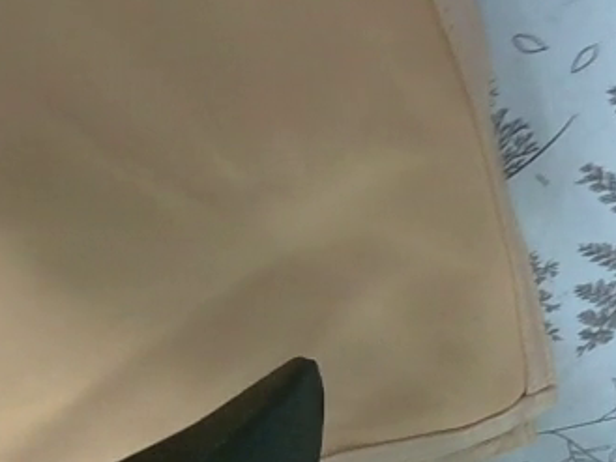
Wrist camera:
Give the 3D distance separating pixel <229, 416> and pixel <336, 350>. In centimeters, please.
7.8 cm

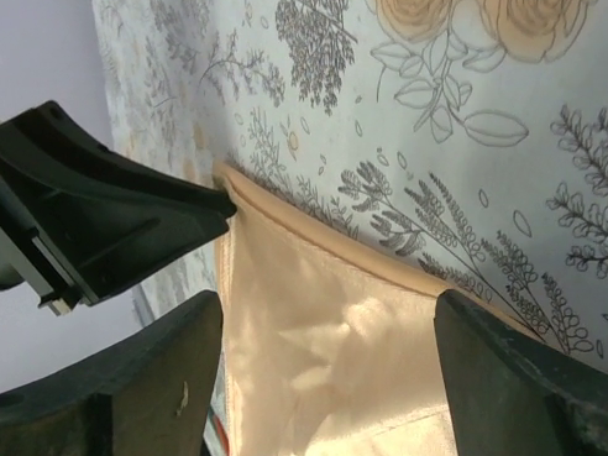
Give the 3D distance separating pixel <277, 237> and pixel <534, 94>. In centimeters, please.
15.7 cm

